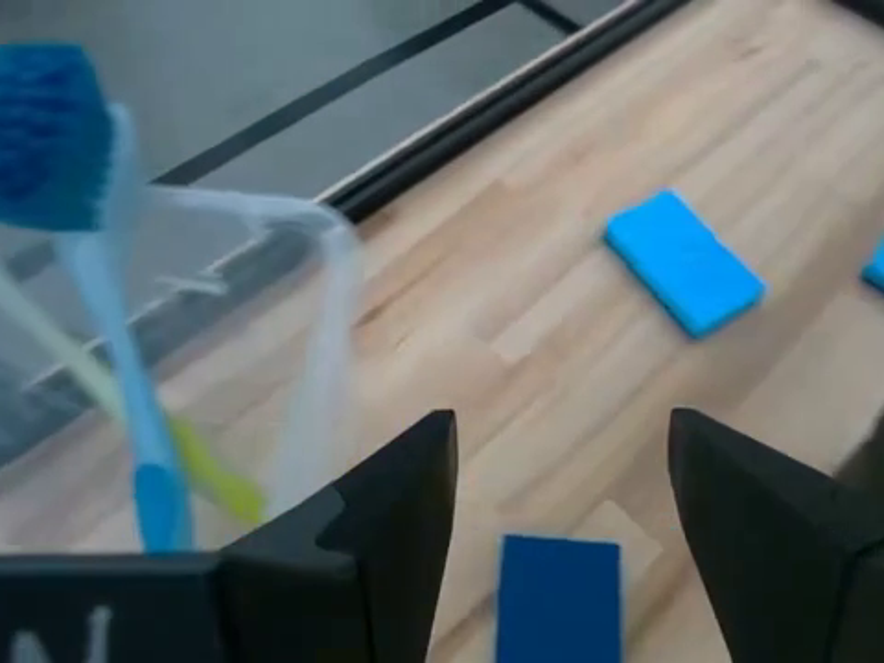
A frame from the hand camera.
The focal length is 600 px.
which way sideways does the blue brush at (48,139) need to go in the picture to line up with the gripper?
right
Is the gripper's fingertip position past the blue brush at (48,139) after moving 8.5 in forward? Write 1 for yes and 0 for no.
1
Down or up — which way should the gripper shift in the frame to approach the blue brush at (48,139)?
up
